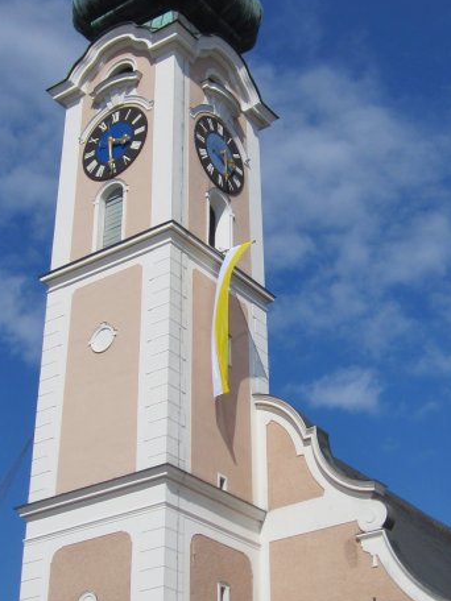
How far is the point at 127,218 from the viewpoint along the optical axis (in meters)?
30.2

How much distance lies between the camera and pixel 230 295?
3023cm

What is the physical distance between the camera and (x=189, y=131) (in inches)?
1219

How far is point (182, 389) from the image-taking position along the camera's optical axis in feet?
87.6

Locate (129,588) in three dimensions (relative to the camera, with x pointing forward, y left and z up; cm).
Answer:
(2416, 201, -605)

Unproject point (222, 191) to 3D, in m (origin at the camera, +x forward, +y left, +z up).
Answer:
(31.77, 0.08, 2.96)

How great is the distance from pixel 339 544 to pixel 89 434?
6.40m

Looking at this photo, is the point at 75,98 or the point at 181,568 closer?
the point at 181,568

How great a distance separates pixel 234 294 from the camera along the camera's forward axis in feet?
99.8

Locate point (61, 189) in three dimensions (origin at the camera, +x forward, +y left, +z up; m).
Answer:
(32.31, 4.52, 3.06)

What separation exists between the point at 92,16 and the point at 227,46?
4434 millimetres

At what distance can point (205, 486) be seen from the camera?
25.9 metres

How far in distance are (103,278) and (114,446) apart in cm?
492

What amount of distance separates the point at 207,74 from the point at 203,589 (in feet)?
49.4

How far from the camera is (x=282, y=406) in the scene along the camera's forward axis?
28937mm

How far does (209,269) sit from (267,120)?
23.2ft

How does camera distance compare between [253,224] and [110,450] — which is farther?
[253,224]

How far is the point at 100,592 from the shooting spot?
2471cm

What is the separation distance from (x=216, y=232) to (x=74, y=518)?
9.09m

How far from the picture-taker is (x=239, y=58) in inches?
1347

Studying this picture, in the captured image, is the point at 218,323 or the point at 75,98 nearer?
the point at 218,323
